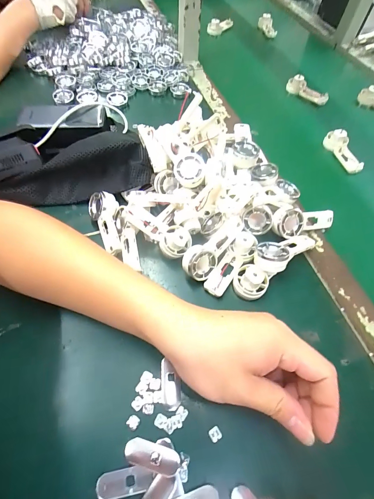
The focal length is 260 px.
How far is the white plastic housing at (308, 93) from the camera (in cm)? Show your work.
Endpoints: (287, 81), (328, 98)
Real size ≈ 9.7 cm
Apparent size = √((328 − 287)² + (98 − 81)²) = 44 px
Distance = focal length × real size / apparent size = 260 × 9.7 / 44 = 57.3 cm
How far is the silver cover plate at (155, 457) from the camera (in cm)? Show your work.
Endpoints: (125, 446), (180, 466)
Real size ≈ 5.3 cm
Apparent size = √((180 − 125)² + (466 − 446)²) = 59 px
Distance = focal length × real size / apparent size = 260 × 5.3 / 59 = 23.4 cm
